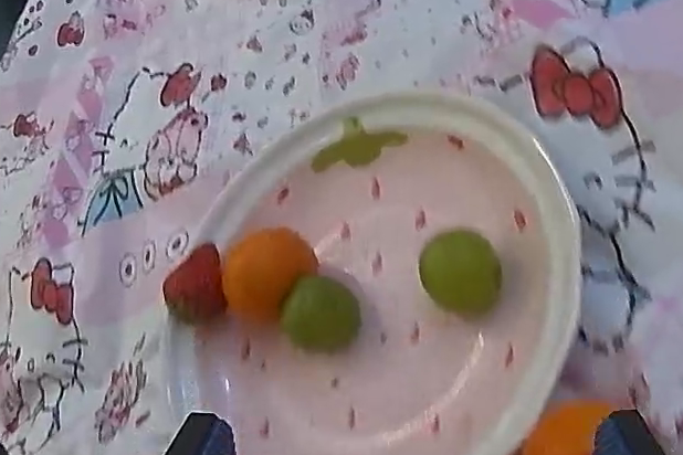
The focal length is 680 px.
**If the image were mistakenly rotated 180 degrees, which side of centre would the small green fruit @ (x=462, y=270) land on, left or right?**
left

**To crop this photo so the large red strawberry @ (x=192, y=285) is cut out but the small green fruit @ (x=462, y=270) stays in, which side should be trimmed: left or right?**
left

